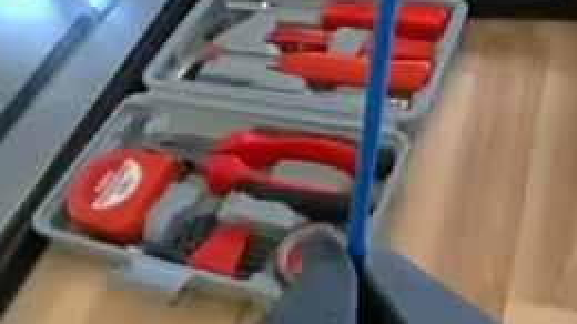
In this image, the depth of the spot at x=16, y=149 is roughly 69.1 inches.
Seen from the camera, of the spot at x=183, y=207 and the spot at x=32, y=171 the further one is the spot at x=32, y=171.
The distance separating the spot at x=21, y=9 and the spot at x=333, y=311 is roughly 92.0 inches.
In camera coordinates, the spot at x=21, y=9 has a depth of 86.9 inches.
